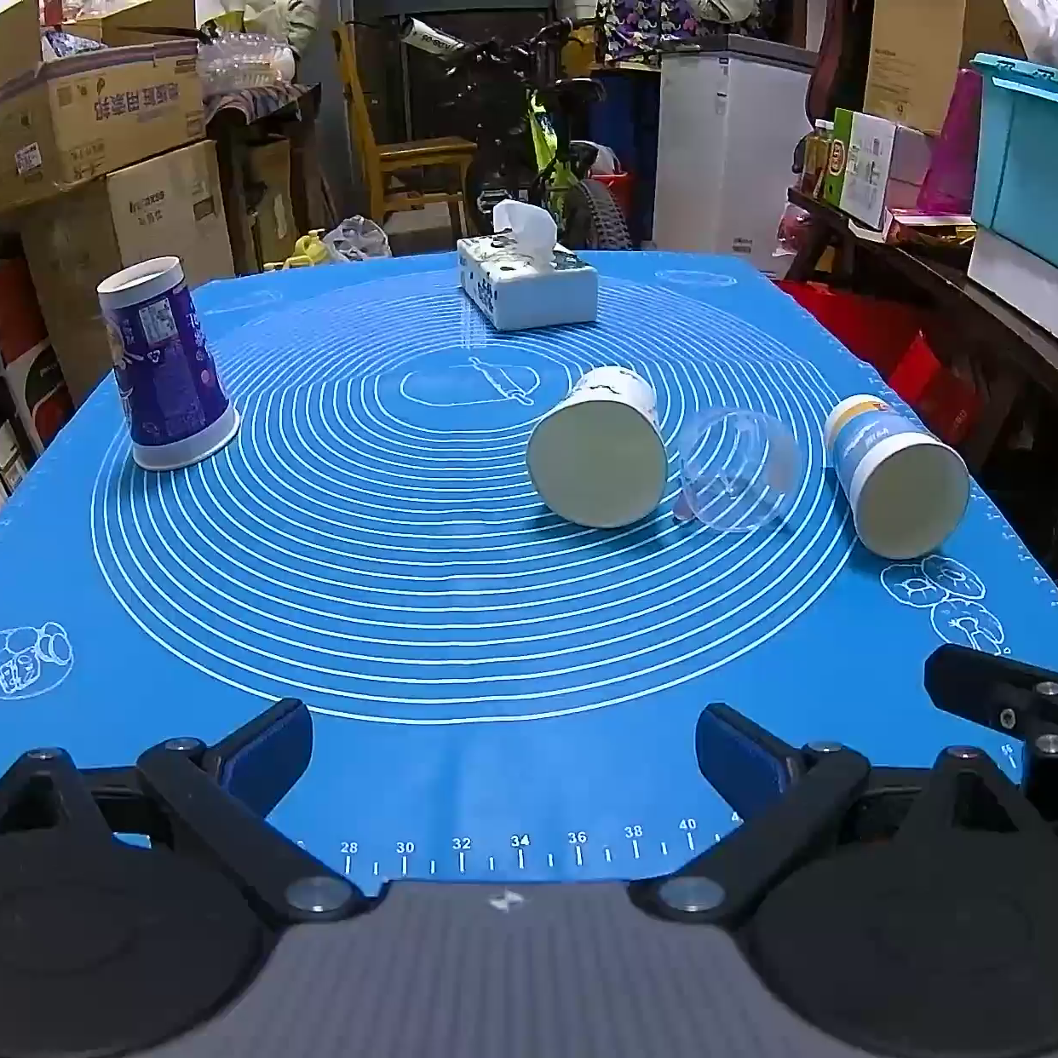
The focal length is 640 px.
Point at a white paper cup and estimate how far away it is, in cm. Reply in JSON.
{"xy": [600, 448], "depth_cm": 29.3}
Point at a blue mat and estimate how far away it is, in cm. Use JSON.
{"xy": [420, 648], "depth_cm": 26.5}
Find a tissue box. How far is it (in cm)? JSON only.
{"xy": [529, 279], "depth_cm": 47.5}
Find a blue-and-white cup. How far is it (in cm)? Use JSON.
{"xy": [894, 476], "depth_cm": 26.9}
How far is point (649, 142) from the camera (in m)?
1.825
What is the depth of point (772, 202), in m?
1.305
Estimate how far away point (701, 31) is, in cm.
146.7
